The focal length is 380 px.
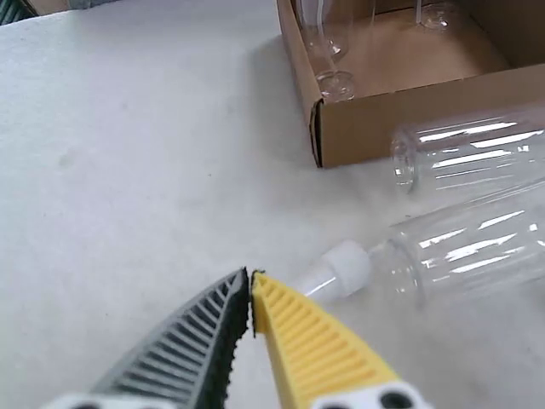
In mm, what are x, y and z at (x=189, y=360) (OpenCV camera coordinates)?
(-20, 37, 92)

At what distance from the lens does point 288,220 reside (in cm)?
27.1

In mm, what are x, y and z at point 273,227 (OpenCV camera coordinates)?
(0, 16, 270)

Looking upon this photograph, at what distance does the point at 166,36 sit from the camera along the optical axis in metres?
0.44

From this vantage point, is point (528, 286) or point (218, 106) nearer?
point (528, 286)

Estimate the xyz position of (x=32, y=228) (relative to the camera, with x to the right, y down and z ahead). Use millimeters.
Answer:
(-190, 18, 304)

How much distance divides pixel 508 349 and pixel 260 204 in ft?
0.57

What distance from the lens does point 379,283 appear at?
229 millimetres

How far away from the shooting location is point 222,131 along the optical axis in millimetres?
335

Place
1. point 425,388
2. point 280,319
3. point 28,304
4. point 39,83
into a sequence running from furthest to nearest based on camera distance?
point 39,83 → point 28,304 → point 425,388 → point 280,319

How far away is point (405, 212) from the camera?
0.852ft

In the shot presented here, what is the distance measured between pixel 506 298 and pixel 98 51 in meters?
0.46

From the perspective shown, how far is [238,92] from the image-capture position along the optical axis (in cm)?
36.2

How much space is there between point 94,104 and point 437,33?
13.63 inches

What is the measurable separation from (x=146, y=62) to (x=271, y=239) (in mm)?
271

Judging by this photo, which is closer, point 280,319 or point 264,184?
point 280,319

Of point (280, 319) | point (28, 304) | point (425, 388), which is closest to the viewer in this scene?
point (280, 319)

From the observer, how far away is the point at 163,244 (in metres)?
0.28

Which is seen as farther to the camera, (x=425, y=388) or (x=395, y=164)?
(x=395, y=164)

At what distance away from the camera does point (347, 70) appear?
1.194 feet

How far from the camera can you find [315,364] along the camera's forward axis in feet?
0.30

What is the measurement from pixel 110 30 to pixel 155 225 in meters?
0.31

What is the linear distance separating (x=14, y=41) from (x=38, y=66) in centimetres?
8.8
